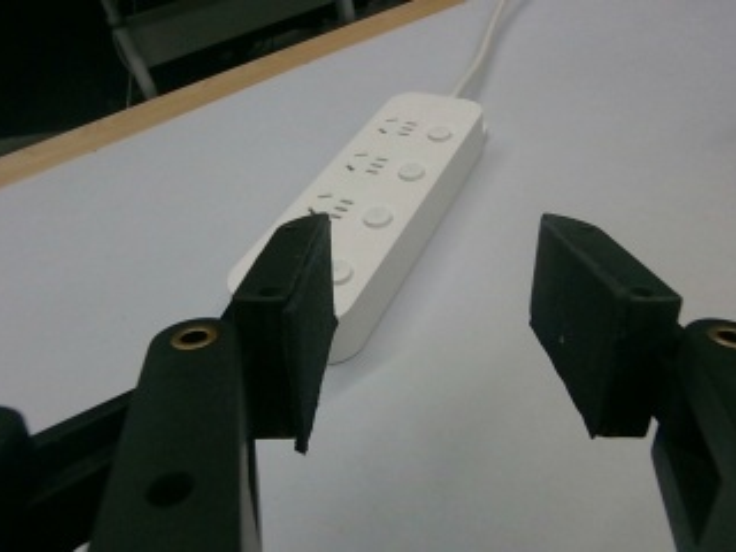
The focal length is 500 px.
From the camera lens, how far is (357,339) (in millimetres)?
240

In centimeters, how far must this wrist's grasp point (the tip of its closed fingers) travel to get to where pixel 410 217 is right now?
15.8

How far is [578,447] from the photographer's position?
0.20m

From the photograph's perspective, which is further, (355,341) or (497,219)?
(497,219)

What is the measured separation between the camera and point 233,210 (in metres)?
0.34

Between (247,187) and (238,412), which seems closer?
(238,412)

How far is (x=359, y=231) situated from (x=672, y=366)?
0.645 feet

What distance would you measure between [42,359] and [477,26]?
1.558ft

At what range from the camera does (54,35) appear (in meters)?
1.54

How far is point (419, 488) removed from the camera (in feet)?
0.64

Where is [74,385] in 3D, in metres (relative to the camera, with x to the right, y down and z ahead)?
(-0.145, 0.054, 0.257)

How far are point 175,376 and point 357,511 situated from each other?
0.15 meters

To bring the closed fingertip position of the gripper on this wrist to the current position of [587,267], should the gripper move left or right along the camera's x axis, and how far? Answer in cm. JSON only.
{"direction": "right", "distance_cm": 2.7}

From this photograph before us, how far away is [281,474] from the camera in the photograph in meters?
0.21

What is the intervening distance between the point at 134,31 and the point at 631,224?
5.517 feet

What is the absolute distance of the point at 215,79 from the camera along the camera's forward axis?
1.745ft

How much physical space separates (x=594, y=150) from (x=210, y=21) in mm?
1666

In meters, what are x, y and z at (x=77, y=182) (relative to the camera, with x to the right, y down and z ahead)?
(-0.222, -0.071, 0.396)

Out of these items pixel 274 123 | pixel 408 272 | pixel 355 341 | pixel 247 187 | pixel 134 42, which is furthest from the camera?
pixel 134 42

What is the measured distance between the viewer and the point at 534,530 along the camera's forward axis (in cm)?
17.7

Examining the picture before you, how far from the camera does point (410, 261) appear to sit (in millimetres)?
272

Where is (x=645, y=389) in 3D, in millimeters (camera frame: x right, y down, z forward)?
(46, 19, 79)

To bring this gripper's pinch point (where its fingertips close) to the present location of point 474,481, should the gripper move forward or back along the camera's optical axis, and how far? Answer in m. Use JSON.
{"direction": "forward", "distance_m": 0.085}

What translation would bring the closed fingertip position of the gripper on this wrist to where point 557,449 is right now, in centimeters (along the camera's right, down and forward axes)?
(6.5, 7.4, 8.8)

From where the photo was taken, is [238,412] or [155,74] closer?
[238,412]

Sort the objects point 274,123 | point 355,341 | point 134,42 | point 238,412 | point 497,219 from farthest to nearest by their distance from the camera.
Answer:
point 134,42, point 274,123, point 497,219, point 355,341, point 238,412

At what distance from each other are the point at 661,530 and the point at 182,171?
1.200 feet
